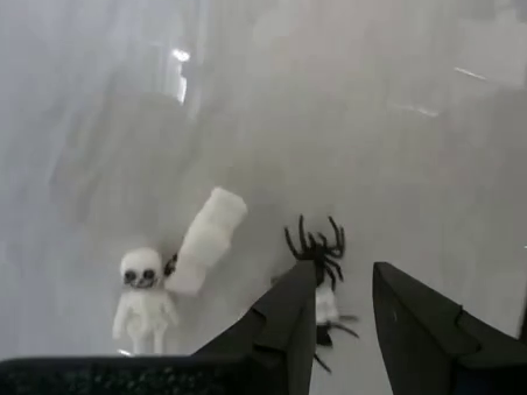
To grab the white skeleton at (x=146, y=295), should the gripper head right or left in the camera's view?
left

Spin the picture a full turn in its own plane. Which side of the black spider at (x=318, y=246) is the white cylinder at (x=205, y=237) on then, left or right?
left

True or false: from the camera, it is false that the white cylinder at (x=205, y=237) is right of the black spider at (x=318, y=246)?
true

